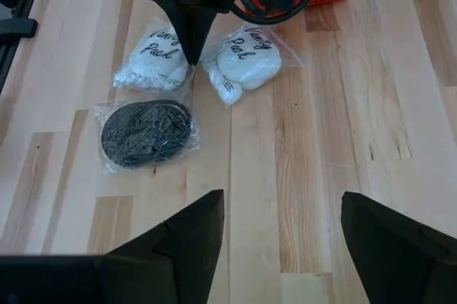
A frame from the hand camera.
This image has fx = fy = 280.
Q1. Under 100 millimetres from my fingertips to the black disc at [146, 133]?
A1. No.

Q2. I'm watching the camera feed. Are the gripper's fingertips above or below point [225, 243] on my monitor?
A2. Above.

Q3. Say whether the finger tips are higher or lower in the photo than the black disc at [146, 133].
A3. Lower.

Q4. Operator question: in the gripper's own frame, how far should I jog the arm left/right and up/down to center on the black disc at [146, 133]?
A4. Left: 122 millimetres, down: 23 millimetres.

